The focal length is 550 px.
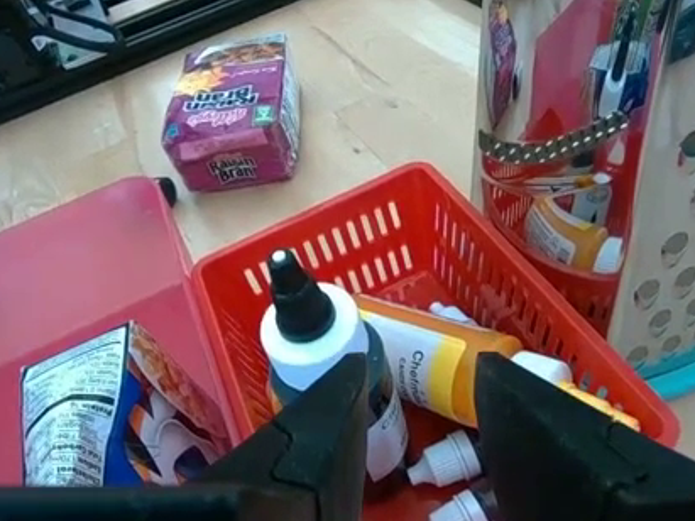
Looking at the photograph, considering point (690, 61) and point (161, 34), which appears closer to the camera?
point (690, 61)

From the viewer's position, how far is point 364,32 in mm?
451

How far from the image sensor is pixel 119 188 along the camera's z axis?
0.261m

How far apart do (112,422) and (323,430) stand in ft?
0.376

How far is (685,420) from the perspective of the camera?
196mm

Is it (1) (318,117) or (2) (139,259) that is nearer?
(2) (139,259)

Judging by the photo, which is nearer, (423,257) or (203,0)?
(423,257)

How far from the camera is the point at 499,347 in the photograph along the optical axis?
0.173 m

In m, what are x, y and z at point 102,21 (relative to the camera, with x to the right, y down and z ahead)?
(-0.217, -0.212, 0.494)

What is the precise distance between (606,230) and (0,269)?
263 mm

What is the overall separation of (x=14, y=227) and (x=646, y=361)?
27.4 centimetres

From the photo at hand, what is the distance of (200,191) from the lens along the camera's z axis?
1.169ft

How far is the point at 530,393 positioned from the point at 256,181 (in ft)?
0.923

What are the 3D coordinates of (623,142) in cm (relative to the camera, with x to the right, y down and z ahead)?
(7.1, -3.0, 13.9)

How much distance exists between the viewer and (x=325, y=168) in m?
0.344

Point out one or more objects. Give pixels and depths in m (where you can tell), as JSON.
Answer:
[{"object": "white-capped bottle", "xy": [313, 345], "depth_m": 0.134}, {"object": "red basket", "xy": [328, 251]}]

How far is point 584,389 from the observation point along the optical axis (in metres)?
0.169

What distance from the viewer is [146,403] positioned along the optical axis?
17.6 cm
